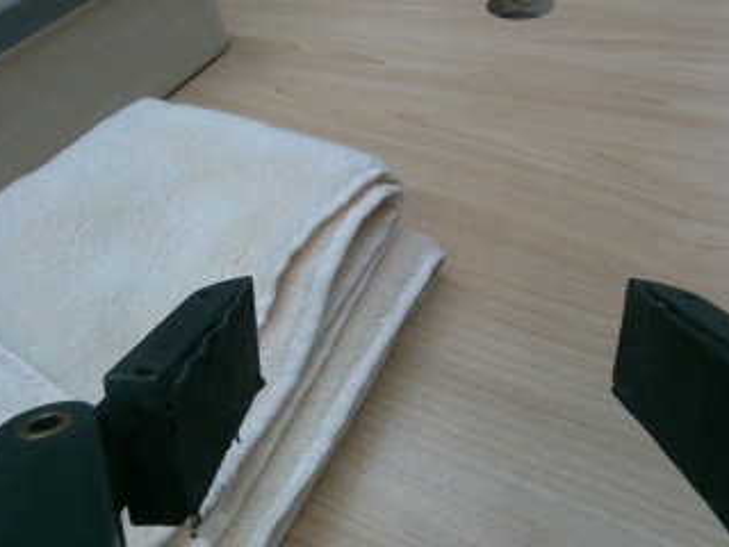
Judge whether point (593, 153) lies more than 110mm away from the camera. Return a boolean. true
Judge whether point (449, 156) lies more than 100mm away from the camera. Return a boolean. true
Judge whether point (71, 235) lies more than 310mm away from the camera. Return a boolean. false
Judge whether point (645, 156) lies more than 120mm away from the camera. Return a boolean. true
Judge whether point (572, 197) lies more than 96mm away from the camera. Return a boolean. true
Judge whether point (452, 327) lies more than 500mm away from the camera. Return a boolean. false
